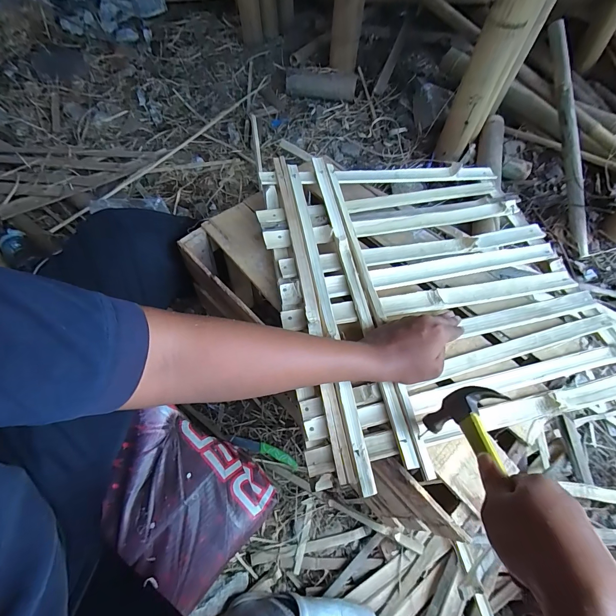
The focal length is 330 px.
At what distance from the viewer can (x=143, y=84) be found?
121.4cm

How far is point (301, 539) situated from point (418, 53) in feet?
5.746

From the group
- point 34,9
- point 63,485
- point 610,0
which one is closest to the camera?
point 63,485

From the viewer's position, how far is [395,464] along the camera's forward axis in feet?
1.387

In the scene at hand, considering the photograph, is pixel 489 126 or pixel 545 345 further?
pixel 489 126

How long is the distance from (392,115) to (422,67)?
0.368 m

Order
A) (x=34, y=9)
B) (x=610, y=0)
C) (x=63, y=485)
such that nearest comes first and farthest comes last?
(x=63, y=485)
(x=610, y=0)
(x=34, y=9)

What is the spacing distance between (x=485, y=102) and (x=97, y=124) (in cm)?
122.1

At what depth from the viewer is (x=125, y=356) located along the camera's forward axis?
0.249m

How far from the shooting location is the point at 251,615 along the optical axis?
1.821 feet

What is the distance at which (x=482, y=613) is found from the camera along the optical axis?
2.009ft

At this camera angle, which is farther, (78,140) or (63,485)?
(78,140)

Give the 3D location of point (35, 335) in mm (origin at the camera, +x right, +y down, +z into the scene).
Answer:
(-172, 17, 210)

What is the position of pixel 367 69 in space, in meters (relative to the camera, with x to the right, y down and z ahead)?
(0.235, -0.949, 1.319)

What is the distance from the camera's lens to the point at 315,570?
662 millimetres

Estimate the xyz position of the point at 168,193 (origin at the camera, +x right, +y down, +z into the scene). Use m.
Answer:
(-0.425, -0.349, 1.016)

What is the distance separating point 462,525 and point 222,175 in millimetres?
1035

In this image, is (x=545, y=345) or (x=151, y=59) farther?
(x=151, y=59)

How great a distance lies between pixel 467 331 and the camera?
499mm

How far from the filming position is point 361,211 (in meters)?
0.592

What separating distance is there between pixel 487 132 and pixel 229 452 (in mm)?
1203

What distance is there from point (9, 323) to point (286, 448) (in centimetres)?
63.4

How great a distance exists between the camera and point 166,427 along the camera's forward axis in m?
0.518
